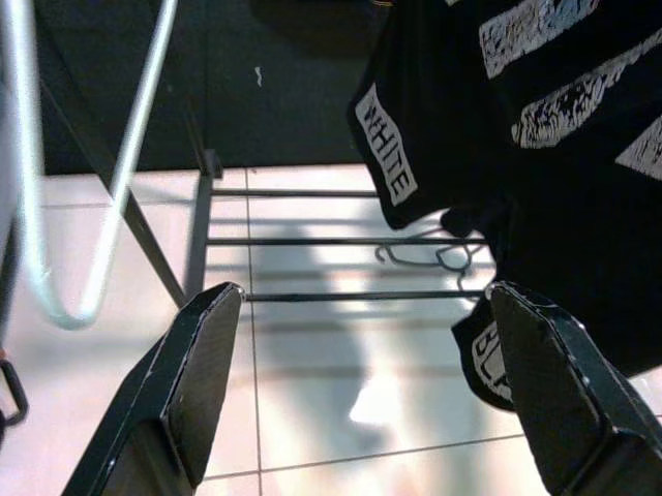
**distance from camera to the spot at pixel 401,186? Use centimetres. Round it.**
53 cm.

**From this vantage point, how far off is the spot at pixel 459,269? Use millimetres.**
931 mm.

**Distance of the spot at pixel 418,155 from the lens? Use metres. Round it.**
0.48 m.

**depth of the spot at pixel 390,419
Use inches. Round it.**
31 in.

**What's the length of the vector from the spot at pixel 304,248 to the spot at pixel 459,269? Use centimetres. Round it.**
34 cm.

